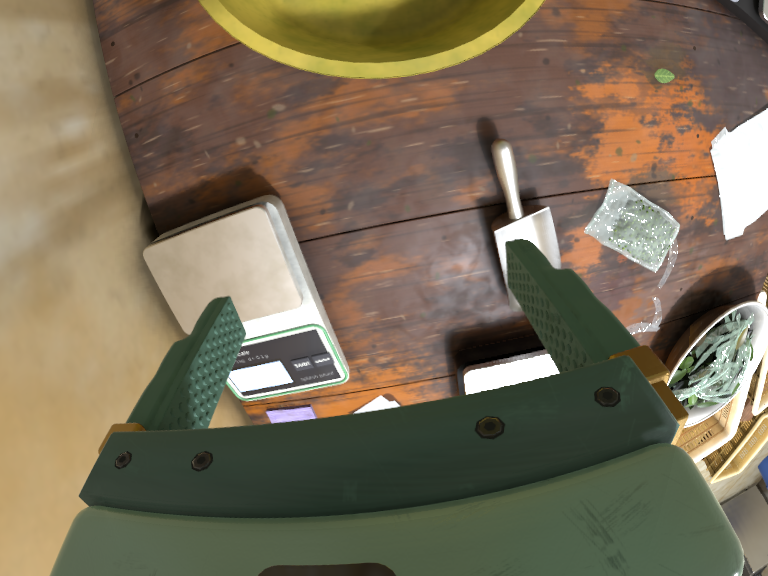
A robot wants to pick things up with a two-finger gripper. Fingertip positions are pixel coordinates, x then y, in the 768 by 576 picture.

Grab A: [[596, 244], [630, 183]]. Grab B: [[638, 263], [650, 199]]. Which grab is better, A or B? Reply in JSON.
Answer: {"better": "B", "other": "slips"}

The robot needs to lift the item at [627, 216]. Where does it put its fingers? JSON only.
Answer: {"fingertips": [[623, 259], [655, 199]]}

